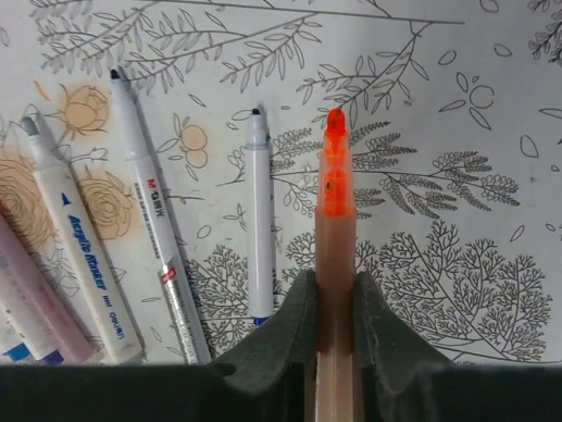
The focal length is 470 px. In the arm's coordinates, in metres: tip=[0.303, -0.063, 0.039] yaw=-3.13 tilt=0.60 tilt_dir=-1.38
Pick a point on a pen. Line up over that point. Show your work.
Pen: pixel (335, 216)
Going straight down, the gripper lands at: (335, 280)
Gap right in the picture ≈ 0.002 m
Gap up in the picture ≈ 0.026 m
Picture right, in the arm's axes = (cos(yaw), sin(yaw)) = (cos(-3.13), sin(-3.13)) = (-1.000, -0.012)
Picture up, in the arm's axes = (-sin(yaw), cos(yaw)) = (0.012, -1.000)
Move = gap right × picture right + gap up × picture up = 0.002 × (-1.000, -0.012) + 0.026 × (0.012, -1.000) = (-0.002, -0.026) m
Target = tip + move = (0.303, -0.063) + (-0.002, -0.026) = (0.301, -0.089) m
Length of the move = √((-0.002)² + (-0.026)²) = 0.026 m
Lined up before moving (within 0.02 m)? 0.026 ≥ 0.02, so no
